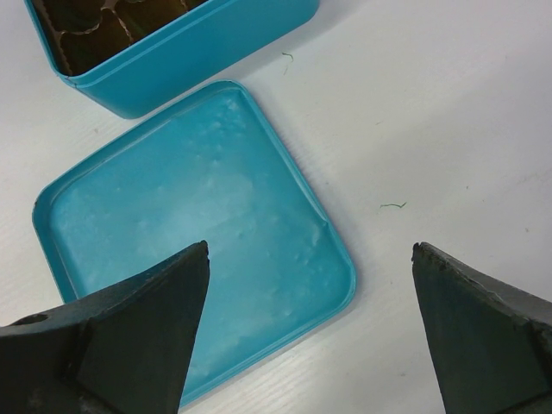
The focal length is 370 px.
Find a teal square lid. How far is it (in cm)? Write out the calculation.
Location: (194, 180)
Endpoints: (121, 136), (258, 360)
Size in the image = √((258 − 121)² + (360 − 136)²) = 263 px
True size ≈ 18.9 cm
Depth = focal length × true size / size in the image = 370 × 18.9 / 263 = 26.6 cm
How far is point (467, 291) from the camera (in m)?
0.10
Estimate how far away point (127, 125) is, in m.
0.28
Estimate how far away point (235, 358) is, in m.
0.24
